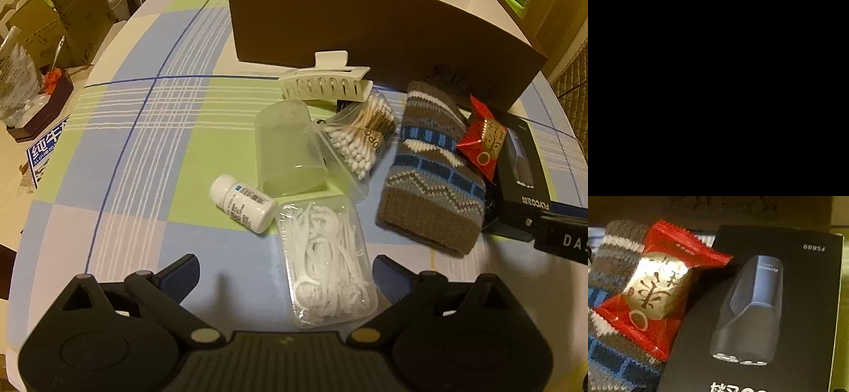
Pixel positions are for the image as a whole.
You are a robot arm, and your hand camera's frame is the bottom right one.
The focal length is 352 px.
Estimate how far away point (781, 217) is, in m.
0.245
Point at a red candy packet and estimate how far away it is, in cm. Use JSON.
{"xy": [659, 290], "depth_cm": 17.4}
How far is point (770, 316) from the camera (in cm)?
17.6
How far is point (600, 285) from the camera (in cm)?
20.6
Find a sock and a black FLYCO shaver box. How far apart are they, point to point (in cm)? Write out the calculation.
Sock: pixel (598, 333), depth ≈ 19.1 cm
Black FLYCO shaver box: pixel (759, 333), depth ≈ 17.1 cm
Difference in the image plane ≈ 9.1 cm
Depth difference = 19.1 − 17.1 = 2.0 cm
Straight-line distance = √(difference in the image plane² + depth difference²) = √(9.1² + 2.0²) = 9.3 cm
